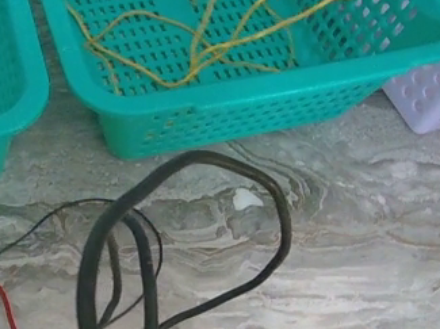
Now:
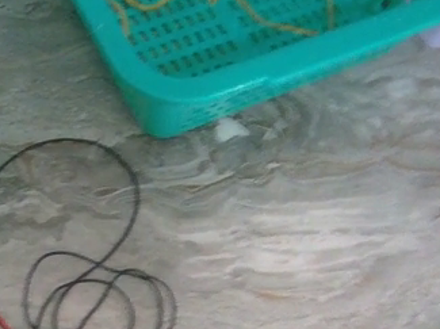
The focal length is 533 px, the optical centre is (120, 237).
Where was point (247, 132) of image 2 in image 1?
[261, 202]
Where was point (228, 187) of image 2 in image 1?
[242, 251]
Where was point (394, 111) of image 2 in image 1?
[396, 190]
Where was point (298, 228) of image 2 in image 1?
[306, 292]
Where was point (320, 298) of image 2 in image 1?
out of view
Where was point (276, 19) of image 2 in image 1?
hidden
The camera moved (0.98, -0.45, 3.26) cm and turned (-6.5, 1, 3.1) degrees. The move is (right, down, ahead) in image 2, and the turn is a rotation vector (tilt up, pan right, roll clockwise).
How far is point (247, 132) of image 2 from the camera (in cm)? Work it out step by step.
Same point in image 1: (261, 202)
Lens distortion: small
Without the rotation = (261, 202) rotated by (6.5, -1, -3.1) degrees = (249, 133)
Shift in x = 249 - 247 = 2 px, too small to triangulate
Estimated depth: about 35.0 cm
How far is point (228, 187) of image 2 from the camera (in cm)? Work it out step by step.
Same point in image 1: (242, 251)
Lens distortion: small
Without the rotation = (242, 251) rotated by (6.5, -1, -3.1) degrees = (232, 184)
Shift in x = 232 - 228 = 4 px, too small to triangulate
Estimated depth: about 33.5 cm
